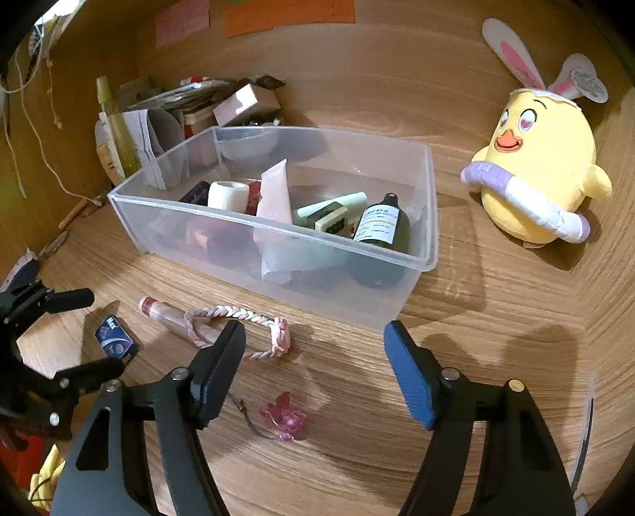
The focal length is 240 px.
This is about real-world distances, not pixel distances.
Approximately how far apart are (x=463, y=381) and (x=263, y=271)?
0.12 metres

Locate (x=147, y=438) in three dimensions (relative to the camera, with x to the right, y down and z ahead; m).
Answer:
(-0.107, 0.113, 0.100)

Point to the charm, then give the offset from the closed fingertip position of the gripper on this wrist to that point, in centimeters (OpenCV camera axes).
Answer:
[284,421], offset (-1.7, 5.0, -1.5)

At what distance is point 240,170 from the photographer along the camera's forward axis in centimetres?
29.4

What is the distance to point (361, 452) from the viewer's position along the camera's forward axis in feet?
0.34

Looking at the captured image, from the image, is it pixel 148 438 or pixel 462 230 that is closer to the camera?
pixel 148 438

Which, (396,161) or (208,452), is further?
(396,161)

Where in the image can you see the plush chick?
(540, 179)

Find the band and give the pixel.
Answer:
[281,337]

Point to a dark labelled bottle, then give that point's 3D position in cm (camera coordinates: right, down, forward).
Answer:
(381, 224), at (4.6, -2.6, 16.0)

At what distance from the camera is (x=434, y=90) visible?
0.23 metres

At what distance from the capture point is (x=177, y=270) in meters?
0.20

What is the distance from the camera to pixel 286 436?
11.0cm

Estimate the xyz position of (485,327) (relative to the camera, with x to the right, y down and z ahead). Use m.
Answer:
(0.130, 0.048, 0.147)

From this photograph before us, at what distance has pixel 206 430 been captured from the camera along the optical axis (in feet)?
0.36

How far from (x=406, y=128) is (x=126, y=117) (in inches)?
16.38

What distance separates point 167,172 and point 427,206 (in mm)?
247

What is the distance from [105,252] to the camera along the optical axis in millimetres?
226

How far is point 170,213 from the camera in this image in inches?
5.62

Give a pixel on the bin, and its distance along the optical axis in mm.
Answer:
(429, 222), 114 mm

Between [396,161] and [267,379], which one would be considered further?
[396,161]

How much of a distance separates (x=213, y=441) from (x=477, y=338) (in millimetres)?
187
